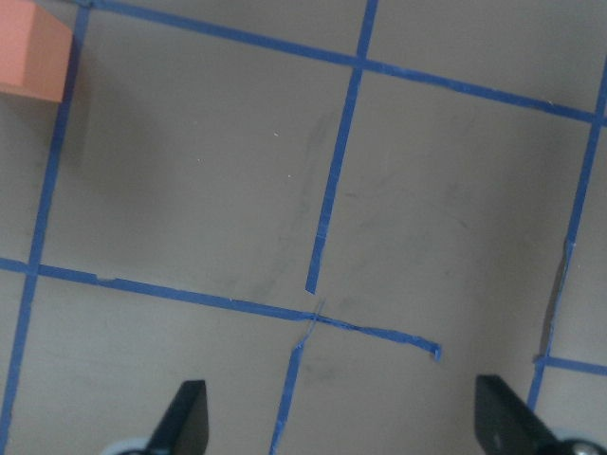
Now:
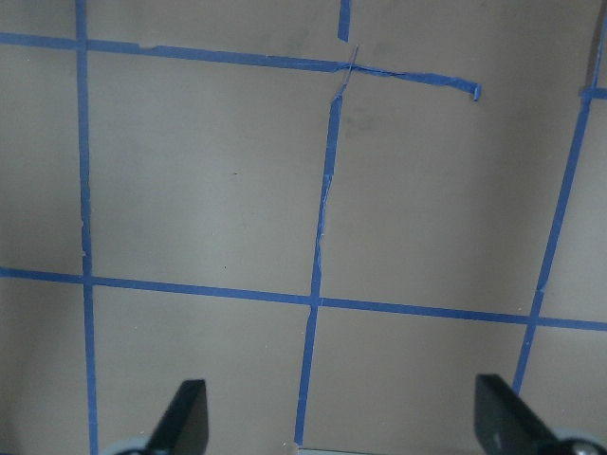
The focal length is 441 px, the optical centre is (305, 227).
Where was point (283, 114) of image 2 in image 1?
[240, 357]
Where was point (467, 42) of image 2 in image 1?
[429, 305]
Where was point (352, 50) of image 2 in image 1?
[318, 303]
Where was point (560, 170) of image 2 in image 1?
hidden
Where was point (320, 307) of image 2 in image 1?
out of view
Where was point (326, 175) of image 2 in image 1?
[279, 422]
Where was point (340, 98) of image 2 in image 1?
[301, 346]
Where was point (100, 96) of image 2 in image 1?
[44, 321]
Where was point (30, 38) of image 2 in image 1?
out of view
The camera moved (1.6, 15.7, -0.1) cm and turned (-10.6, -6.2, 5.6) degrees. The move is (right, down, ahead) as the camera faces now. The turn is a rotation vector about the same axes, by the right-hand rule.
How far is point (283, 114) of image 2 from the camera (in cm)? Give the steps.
Match in image 1: (240, 357)
Lens distortion: small
Corrected for the turn = (240, 357) rotated by (10.6, 6.2, -5.6) degrees = (298, 274)
Disparity in y = 274 - 114 = 160 px
Pixels from centre = 274 - 227 = 47 px
Depth = (focal length * move down - pixels from centre * move ahead) / disparity = (441 * 15.7 - 47 * (-0.1)) / 160 = (6923.7 - (-4.7)) / 160 = 6928.4 / 160 = 43.3 cm
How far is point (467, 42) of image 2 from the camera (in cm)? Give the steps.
Match in image 1: (429, 305)
Lens distortion: small
Corrected for the turn = (429, 305) rotated by (10.6, 6.2, -5.6) degrees = (484, 209)
Disparity in y = 209 - 42 = 167 px
Pixels from centre = 209 - 227 = -18 px
Depth = (focal length * move down - pixels from centre * move ahead) / disparity = (441 * 15.7 - (-18) * (-0.1)) / 167 = (6923.7 - 1.8) / 167 = 6921.9 / 167 = 41.4 cm
